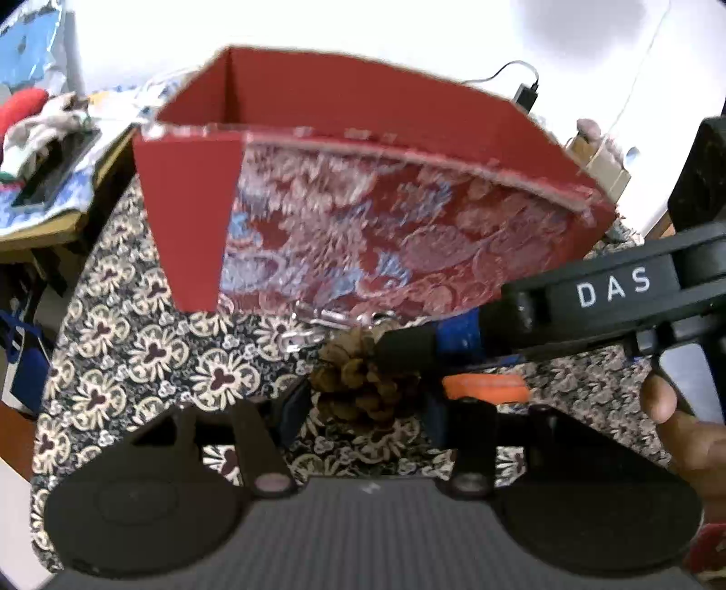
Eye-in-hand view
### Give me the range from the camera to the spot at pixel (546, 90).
64.3 cm

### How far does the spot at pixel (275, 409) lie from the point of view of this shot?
10.0 cm

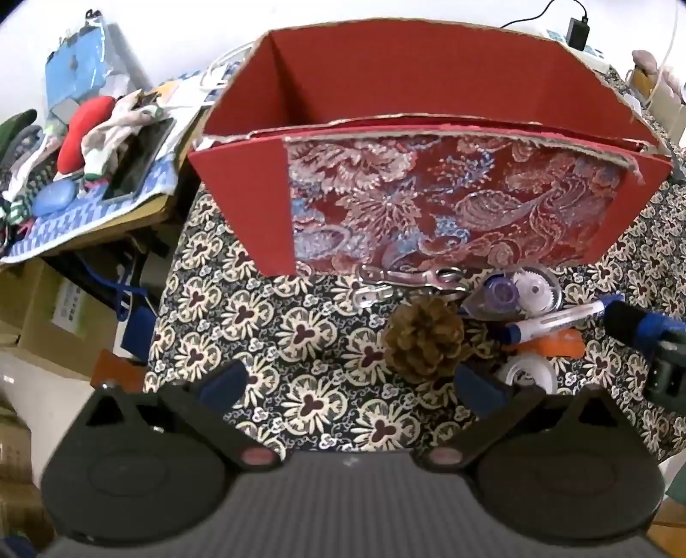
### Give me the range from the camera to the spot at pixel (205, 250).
26.7 cm

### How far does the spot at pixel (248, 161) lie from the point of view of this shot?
14.1 cm

